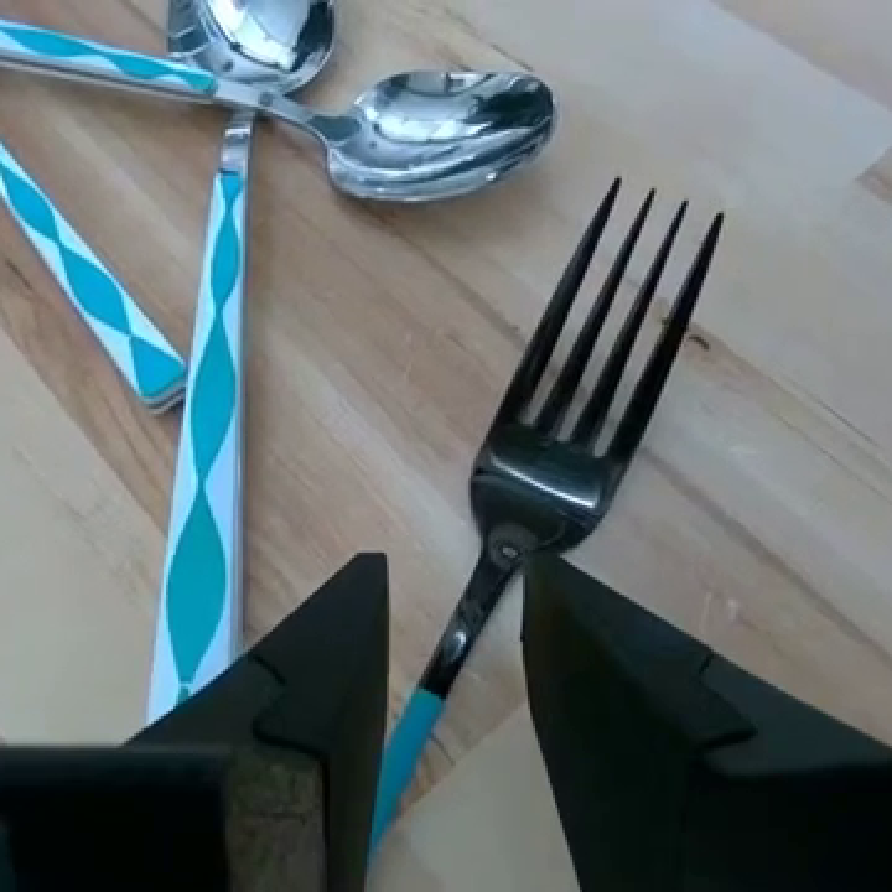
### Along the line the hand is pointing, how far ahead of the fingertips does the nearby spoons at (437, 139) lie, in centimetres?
About 7.3cm.

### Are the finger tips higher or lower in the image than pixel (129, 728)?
The finger tips are higher in the image.

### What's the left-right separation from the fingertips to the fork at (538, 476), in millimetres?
For the fork at (538, 476): 17mm right.

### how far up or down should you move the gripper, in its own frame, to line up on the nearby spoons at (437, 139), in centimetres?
Shift 5.7cm up.

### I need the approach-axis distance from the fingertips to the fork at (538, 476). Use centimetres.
3.7cm along the approach axis.

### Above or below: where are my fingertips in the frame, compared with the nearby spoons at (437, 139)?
The fingertips appear below the nearby spoons at (437, 139) in the frame.

